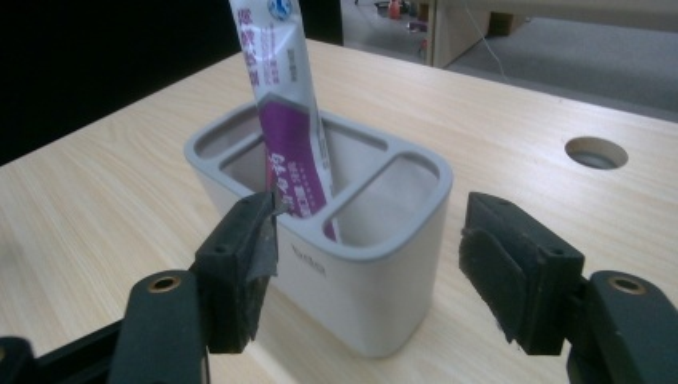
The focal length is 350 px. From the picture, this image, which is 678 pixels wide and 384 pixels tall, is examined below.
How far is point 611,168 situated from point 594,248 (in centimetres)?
11.0

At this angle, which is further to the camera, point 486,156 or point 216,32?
point 216,32

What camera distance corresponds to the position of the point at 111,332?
0.06m

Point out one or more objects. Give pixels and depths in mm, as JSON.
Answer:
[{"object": "tube", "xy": [283, 120], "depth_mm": 189}, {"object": "holder", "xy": [352, 264], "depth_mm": 138}]

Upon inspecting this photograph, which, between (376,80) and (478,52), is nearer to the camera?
(376,80)

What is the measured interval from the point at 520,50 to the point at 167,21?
6.193ft

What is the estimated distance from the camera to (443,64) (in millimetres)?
1853

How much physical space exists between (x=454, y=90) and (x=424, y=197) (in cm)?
29.4

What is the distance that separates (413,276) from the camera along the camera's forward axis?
165mm

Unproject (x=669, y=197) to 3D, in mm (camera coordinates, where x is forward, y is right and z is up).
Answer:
(277, 265, -5)

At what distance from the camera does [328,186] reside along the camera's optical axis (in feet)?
0.71

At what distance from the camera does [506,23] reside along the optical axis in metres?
2.03

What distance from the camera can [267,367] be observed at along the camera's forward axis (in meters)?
0.22

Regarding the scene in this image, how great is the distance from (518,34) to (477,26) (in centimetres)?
32.1

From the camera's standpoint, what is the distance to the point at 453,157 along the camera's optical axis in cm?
34.2

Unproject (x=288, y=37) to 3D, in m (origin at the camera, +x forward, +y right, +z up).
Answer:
(0.173, -0.025, 0.077)

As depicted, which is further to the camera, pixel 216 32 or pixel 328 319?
pixel 216 32

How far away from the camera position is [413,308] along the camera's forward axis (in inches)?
7.55
